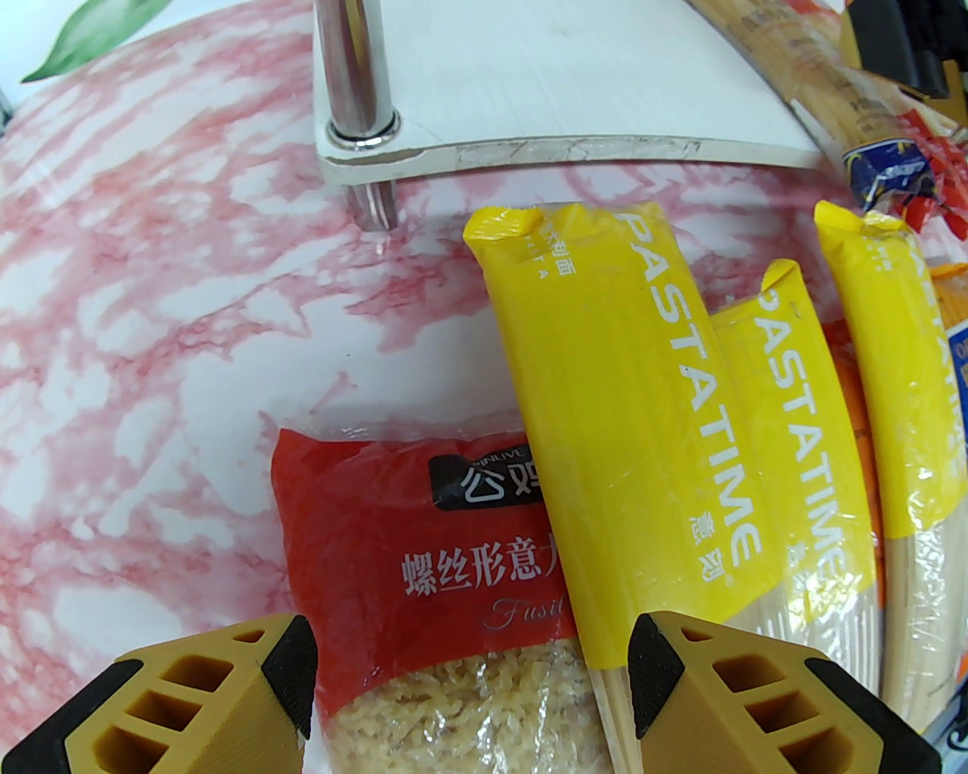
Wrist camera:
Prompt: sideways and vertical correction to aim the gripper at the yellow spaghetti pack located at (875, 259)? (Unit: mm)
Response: right by 194 mm and up by 59 mm

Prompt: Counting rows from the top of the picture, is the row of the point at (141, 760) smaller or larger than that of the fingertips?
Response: larger

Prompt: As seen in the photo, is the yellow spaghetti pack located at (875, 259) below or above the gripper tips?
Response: above

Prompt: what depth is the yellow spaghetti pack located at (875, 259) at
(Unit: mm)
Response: 167 mm

